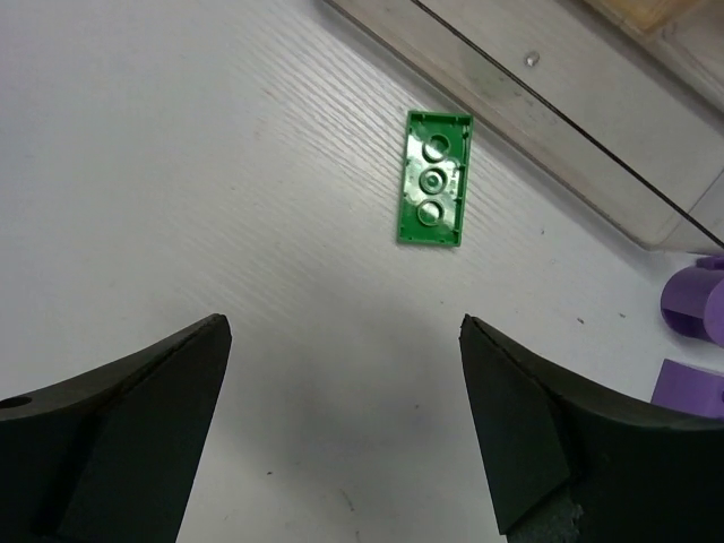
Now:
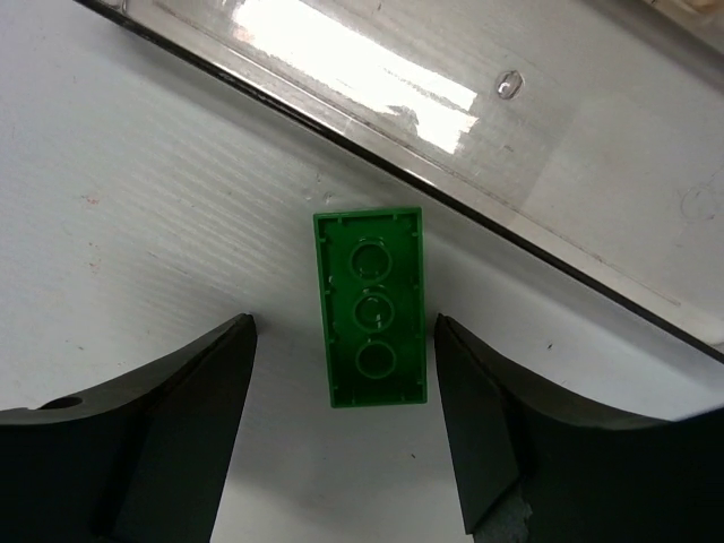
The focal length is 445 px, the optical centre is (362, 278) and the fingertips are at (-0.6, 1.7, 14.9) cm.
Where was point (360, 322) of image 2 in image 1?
[424, 186]
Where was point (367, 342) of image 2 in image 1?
[426, 200]
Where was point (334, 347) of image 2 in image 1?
[404, 200]
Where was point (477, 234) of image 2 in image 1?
[502, 147]
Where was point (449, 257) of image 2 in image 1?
[485, 159]
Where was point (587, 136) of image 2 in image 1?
[577, 97]
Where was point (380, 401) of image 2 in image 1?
[429, 239]
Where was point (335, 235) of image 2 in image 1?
[418, 128]
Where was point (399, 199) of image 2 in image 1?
[460, 113]
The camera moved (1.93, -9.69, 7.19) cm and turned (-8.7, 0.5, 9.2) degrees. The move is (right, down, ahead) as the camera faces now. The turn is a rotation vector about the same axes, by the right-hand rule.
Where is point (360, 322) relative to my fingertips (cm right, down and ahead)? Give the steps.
Same point in image 1: (424, 186)
Lens distortion: small
With the camera's turn undone = (424, 186) rotated by (8.7, -0.5, -9.2) degrees = (401, 104)
Parallax in y = 104 - 322 = -218 px
Pixels from centre = 104 - 278 = -174 px
Depth = (focal length · move down - pixels from centre · move ahead) / parallax = (445 · (-9.69) - (-174) · 7.19) / (-218) = (-4312.05 - (-1251.06)) / (-218) = -3060.99 / (-218) = 14.0 cm
Right of the camera = (x - centre x) · depth / focal length = (360 - 362) · 14.0 / 445 = -0.1 cm
Down from the camera = (y - centre y) · depth / focal length = (322 - 278) · 14.0 / 445 = 1.4 cm
Offset = (right, down, depth) - fingertips = (-0.1, 1.4, 14.0) - (-0.6, 1.7, 14.9) = (0.5, -0.3, -0.9) cm
Between the fingers? yes
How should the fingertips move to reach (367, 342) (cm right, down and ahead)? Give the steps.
Same point in image 1: (426, 200)
Lens distortion: small
With the camera's turn undone = (426, 200) rotated by (8.7, -0.5, -9.2) degrees = (405, 119)
Parallax in y = 119 - 342 = -223 px
Pixels from centre = 119 - 278 = -159 px
Depth = (focal length · move down - pixels from centre · move ahead) / parallax = (445 · (-9.69) - (-159) · 7.19) / (-223) = (-4312.05 - (-1143.21)) / (-223) = -3168.84 / (-223) = 14.2 cm
Right of the camera = (x - centre x) · depth / focal length = (367 - 362) · 14.2 / 445 = 0.2 cm
Down from the camera = (y - centre y) · depth / focal length = (342 - 278) · 14.2 / 445 = 2.0 cm
Offset = (right, down, depth) - fingertips = (0.2, 2.0, 14.2) - (-0.6, 1.7, 14.9) = (0.8, 0.3, -0.7) cm
Between the fingers? yes
